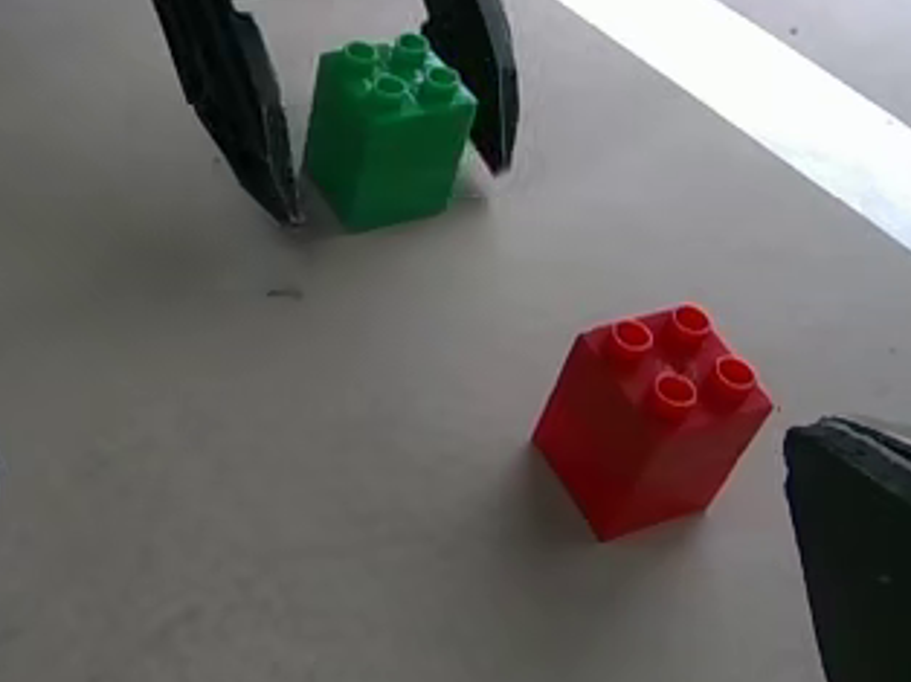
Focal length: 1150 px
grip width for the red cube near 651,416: 4 centimeters
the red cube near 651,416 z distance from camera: 22 centimeters
